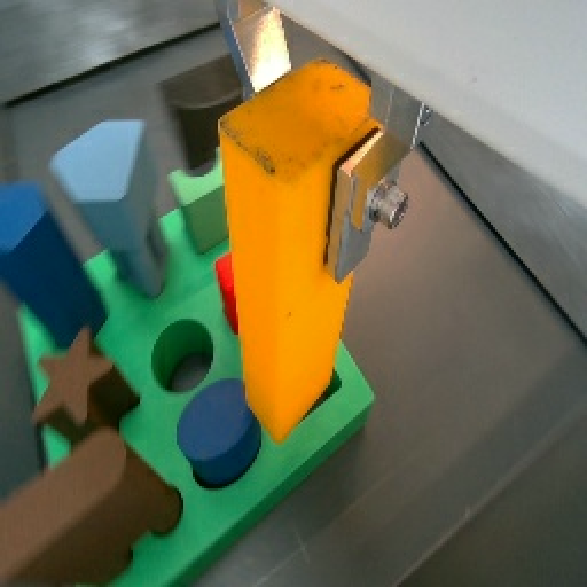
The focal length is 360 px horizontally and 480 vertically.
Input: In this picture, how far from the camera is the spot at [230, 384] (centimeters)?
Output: 24 cm.
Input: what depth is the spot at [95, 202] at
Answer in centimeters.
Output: 24 cm.
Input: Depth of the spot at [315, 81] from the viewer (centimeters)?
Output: 13 cm.
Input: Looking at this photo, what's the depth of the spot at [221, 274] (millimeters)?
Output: 272 mm.
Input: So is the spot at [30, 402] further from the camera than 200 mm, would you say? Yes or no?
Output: Yes.
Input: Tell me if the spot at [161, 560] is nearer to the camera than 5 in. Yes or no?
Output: No.
